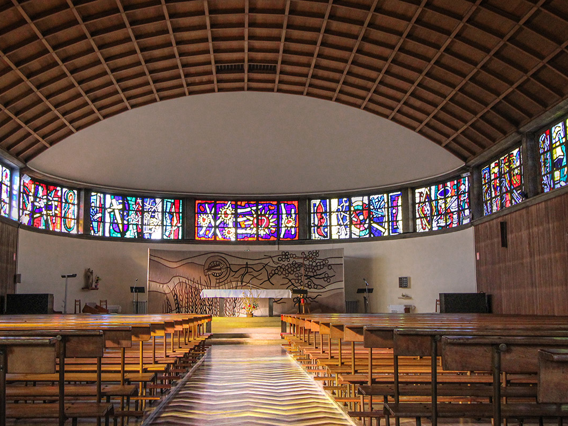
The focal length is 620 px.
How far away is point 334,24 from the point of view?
14154 mm

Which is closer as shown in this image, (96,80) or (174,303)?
(96,80)

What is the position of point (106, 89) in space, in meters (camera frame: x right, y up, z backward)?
(-4.77, 3.31, -16.24)

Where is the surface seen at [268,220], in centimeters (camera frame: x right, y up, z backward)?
(-65, -30, -2433)

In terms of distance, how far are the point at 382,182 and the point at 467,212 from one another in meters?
3.53

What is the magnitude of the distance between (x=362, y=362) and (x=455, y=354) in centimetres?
373

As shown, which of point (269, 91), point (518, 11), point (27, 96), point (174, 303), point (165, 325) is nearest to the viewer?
point (165, 325)

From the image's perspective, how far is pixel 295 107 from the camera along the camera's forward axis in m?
19.4

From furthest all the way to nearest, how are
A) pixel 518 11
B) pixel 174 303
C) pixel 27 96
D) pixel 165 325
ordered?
pixel 174 303 → pixel 27 96 → pixel 518 11 → pixel 165 325

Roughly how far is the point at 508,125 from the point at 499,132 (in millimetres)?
647

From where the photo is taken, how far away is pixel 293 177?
2278cm

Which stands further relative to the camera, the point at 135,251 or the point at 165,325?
the point at 135,251

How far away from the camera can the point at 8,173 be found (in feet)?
59.3

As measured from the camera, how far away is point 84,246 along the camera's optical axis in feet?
68.5

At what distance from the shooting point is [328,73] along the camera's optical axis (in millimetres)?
16592

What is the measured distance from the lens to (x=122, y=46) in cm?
1427

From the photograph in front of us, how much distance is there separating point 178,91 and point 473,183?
9.24 meters

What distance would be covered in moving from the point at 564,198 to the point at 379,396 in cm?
918

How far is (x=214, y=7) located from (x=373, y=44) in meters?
3.85

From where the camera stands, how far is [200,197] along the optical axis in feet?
78.2

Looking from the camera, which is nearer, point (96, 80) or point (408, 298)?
point (96, 80)

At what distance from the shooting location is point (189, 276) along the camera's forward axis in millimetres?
22280

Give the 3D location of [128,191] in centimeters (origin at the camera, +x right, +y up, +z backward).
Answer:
(-580, 80, -2255)
